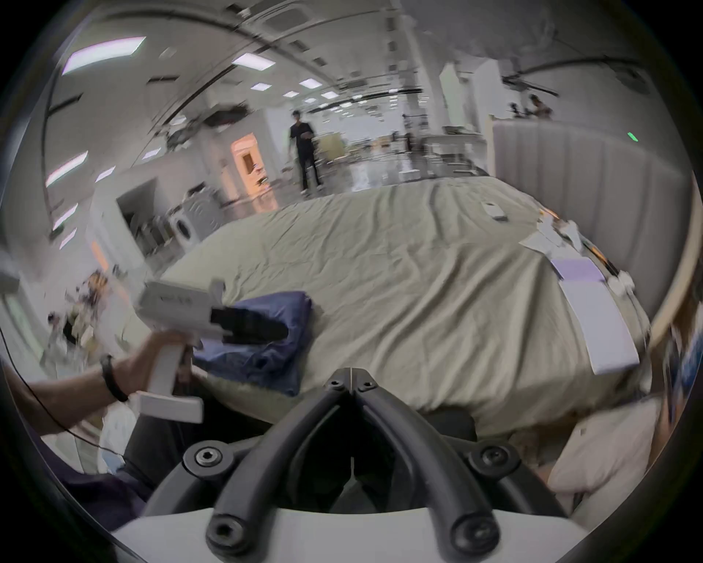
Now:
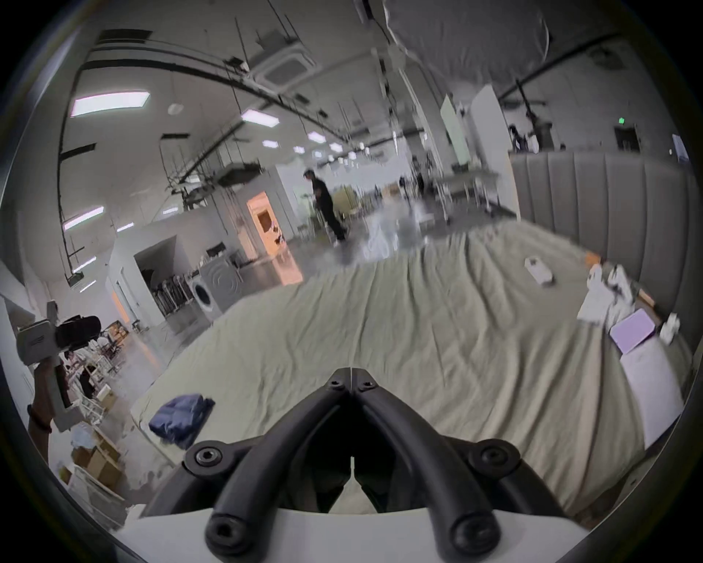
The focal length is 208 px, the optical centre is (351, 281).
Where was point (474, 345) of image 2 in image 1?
[420, 247]
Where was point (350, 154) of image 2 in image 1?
[344, 103]
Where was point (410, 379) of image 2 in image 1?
[361, 265]
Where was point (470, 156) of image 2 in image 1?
[465, 122]
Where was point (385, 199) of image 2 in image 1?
[375, 151]
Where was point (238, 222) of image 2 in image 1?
[221, 163]
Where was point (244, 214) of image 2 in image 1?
[227, 155]
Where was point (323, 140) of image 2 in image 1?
[317, 87]
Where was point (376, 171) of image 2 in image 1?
[369, 123]
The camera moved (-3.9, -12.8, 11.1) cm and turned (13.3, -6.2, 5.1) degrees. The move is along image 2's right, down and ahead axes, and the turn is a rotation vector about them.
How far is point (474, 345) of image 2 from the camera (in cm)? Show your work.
Match in image 1: (420, 247)
Lens distortion: too large to triangulate
Depth by eye ~ 38.8 cm
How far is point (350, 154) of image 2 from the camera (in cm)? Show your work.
Match in image 1: (344, 103)
Lens distortion: too large to triangulate
Depth by eye ~ 643.2 cm
